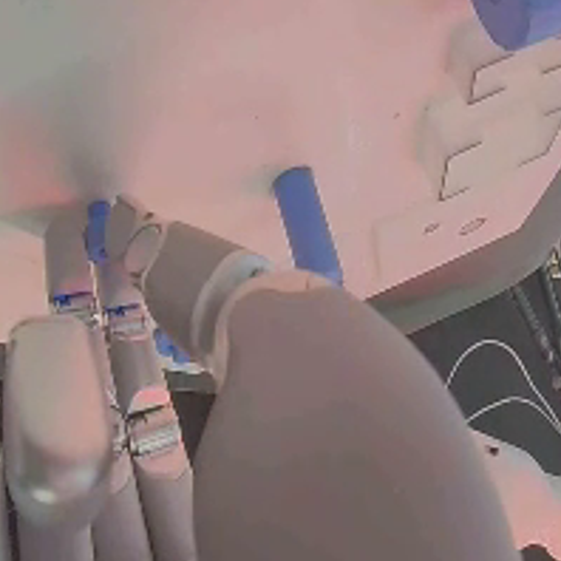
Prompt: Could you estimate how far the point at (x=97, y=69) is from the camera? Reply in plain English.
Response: About 9.5 cm from the camera.

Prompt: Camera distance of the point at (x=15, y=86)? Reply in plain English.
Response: The camera is 8.5 cm from the point at (x=15, y=86).

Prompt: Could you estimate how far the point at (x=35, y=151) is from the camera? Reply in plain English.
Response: Roughly 10.6 cm.

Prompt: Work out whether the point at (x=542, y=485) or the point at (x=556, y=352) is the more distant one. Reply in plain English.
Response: The point at (x=556, y=352) is more distant.

